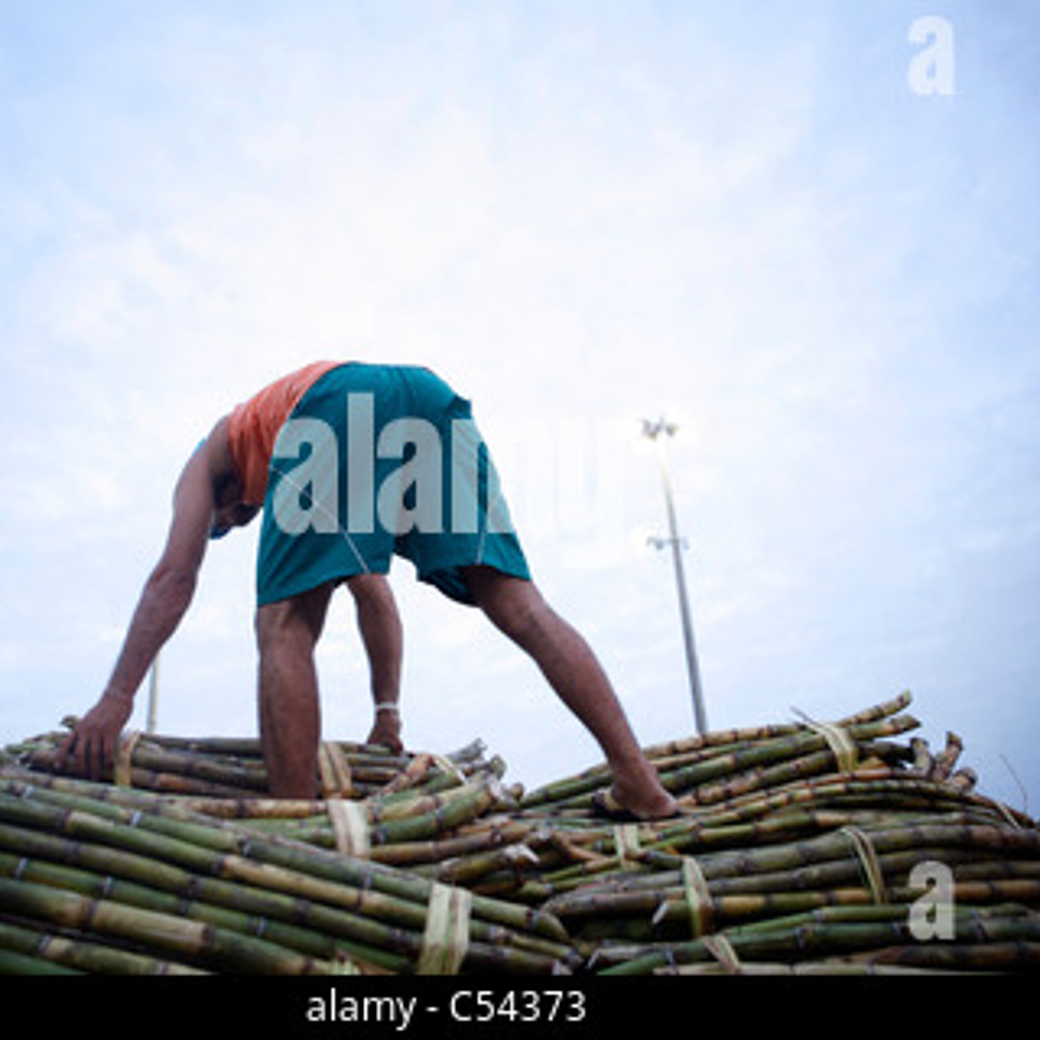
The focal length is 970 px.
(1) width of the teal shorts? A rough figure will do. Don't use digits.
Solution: Forty-six centimetres
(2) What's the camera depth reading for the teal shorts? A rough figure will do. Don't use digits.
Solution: One hundred ninety-four centimetres
